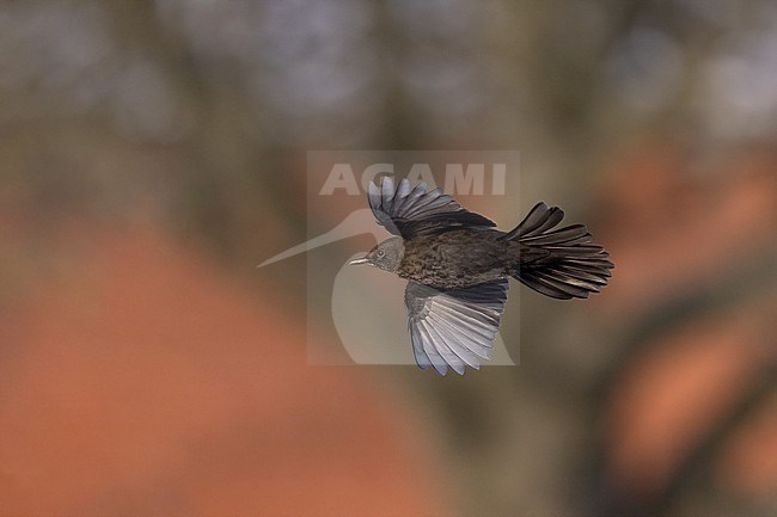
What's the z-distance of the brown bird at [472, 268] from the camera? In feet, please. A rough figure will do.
4 feet
